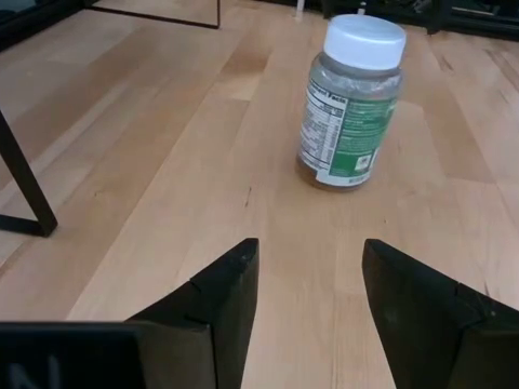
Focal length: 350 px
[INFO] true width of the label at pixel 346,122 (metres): 0.058
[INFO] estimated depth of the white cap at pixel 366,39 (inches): 8.0
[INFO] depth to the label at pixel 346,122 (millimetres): 230
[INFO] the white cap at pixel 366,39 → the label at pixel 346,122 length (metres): 0.051
